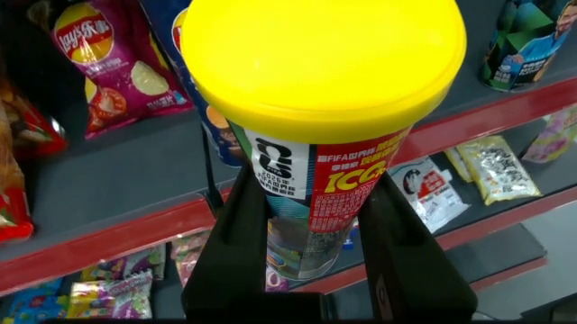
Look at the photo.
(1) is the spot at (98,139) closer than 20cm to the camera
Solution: No.
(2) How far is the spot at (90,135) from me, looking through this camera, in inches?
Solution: About 17.0in from the camera.
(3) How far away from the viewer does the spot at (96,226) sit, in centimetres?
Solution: 31.8cm from the camera.
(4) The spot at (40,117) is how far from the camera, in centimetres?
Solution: The depth is 42.5cm.
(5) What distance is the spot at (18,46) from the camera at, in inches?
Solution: Roughly 17.2in from the viewpoint.
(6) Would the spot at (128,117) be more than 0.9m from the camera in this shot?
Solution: No.
